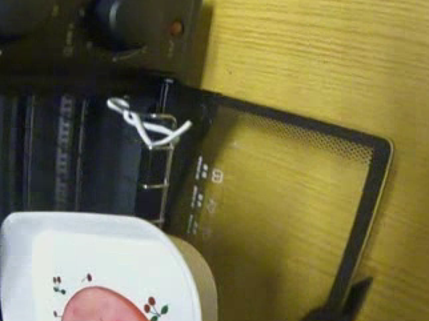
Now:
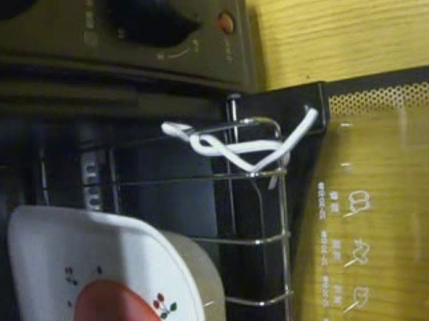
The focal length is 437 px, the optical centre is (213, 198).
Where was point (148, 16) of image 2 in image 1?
[108, 38]
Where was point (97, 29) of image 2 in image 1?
[73, 44]
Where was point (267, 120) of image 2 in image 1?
[169, 116]
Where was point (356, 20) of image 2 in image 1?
[273, 43]
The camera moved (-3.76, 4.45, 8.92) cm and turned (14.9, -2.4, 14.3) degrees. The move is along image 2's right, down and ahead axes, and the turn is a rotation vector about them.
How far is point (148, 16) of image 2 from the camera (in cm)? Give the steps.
Same point in image 1: (108, 38)
Lens distortion: too large to triangulate
Estimated depth ≈ 12.9 cm
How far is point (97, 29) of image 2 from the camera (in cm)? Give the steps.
Same point in image 1: (73, 44)
Lens distortion: too large to triangulate
Estimated depth ≈ 12.3 cm
